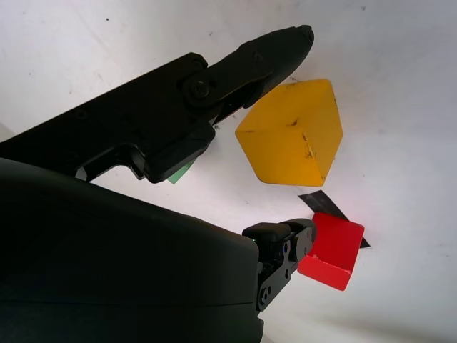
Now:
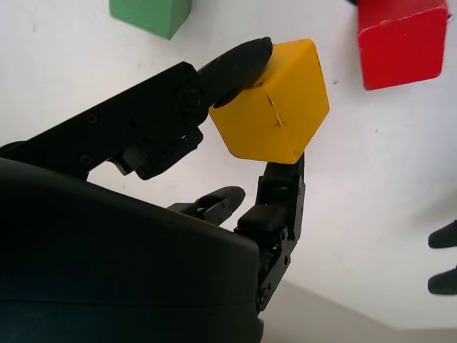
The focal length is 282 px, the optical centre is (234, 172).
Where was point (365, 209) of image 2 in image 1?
[292, 298]
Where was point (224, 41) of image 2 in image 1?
[216, 178]
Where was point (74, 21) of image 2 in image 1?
hidden
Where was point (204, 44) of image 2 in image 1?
[201, 171]
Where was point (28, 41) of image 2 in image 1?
[58, 91]
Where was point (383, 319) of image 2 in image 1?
out of view
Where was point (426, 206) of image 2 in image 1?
[335, 317]
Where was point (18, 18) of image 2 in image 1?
[57, 78]
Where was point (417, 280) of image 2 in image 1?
out of view
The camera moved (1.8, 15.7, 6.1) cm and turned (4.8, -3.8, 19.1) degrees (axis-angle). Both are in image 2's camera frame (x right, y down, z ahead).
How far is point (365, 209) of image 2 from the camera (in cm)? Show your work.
Match in image 1: (292, 298)
Lens distortion: small
Without the rotation = (292, 298) rotated by (-4.8, 3.8, -19.1) degrees = (359, 299)
Parallax in y = 299 − 209 = 90 px
Pixels from centre = 299 − 172 = 127 px
Depth = (focal length × move down − pixels from centre × move ahead) ÷ parallax = (282 × 15.7 − 127 × 6.1) ÷ 90 = (4427.4 − 774.7) ÷ 90 = 3652.7 ÷ 90 = 40.6 cm
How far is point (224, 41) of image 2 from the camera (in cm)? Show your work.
Match in image 1: (216, 178)
Lens distortion: small
Without the rotation = (216, 178) rotated by (-4.8, 3.8, -19.1) degrees = (241, 204)
Parallax in y = 204 − 41 = 163 px
Pixels from centre = 204 − 172 = 32 px
Depth = (focal length × move down − pixels from centre × move ahead) ÷ parallax = (282 × 15.7 − 32 × 6.1) ÷ 163 = (4427.4 − 195.2) ÷ 163 = 4232.2 ÷ 163 = 26.0 cm
